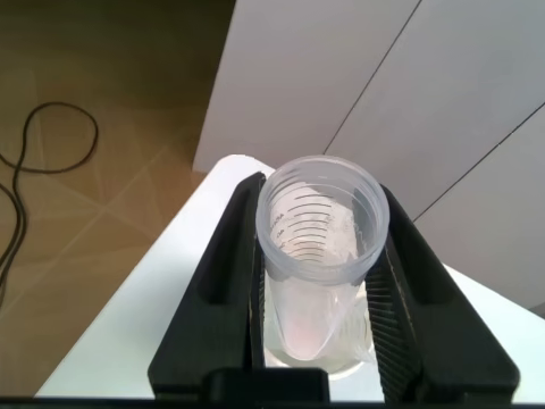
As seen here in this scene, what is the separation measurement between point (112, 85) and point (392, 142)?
42.08 inches

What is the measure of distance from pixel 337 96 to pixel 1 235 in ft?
3.184

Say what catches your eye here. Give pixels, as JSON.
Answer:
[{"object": "clear test tube", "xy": [318, 267]}]

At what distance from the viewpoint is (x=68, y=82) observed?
53.53 inches

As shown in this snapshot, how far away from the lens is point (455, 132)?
1001mm

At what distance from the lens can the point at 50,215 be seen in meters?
1.034

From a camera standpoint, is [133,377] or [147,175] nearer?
[133,377]

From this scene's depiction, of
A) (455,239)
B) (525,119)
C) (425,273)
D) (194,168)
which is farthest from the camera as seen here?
(194,168)

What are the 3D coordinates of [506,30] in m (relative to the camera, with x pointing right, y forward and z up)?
(0.524, 0.807, 0.389)

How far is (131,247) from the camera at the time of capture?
1.055 meters

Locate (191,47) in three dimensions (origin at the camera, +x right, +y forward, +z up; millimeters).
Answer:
(-382, 1726, 742)

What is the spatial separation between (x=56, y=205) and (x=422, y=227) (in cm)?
116.0

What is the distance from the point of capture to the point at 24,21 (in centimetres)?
147.7

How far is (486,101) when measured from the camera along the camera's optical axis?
0.923 metres

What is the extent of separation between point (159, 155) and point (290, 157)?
0.464 metres

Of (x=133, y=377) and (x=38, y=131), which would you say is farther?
(x=38, y=131)

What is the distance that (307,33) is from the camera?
882 mm

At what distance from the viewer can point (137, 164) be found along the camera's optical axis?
1239 millimetres
